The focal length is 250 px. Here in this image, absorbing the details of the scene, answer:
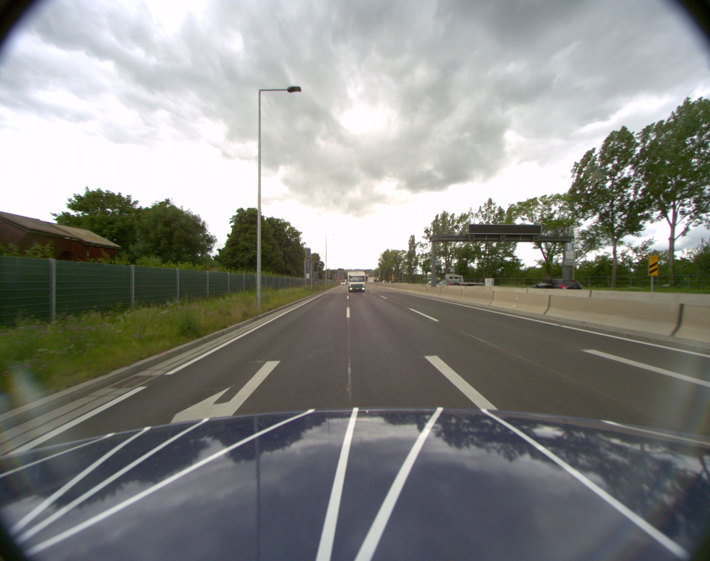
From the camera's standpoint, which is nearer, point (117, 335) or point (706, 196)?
point (117, 335)

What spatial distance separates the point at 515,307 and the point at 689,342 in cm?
563

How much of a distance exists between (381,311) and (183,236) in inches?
749

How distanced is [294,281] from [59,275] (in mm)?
29189

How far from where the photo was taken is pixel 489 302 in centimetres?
1285

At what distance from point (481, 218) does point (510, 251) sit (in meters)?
9.78

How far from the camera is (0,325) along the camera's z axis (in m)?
5.94

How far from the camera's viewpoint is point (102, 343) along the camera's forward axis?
545 cm

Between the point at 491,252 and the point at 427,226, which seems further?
the point at 427,226

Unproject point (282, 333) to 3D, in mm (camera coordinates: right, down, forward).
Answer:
(-2496, 1678, 8393)

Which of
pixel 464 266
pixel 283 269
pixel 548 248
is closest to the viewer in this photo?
pixel 548 248

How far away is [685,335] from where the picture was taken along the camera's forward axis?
17.4 feet

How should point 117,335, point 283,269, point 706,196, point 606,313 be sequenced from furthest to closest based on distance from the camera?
1. point 283,269
2. point 706,196
3. point 606,313
4. point 117,335

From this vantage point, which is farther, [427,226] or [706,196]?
[427,226]

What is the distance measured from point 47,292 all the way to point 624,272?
47.3 meters

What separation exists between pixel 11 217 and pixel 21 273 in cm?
563

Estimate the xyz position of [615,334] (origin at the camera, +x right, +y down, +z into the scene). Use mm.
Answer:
(6864, 1355, 6596)

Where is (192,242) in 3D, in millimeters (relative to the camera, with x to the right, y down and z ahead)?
(-14358, -3585, 21883)

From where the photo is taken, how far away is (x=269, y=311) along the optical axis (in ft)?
42.5

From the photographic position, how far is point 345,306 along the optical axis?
53.0 feet

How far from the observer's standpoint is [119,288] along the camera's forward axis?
29.4ft

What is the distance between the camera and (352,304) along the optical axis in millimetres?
17689

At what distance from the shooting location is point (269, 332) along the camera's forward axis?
850cm
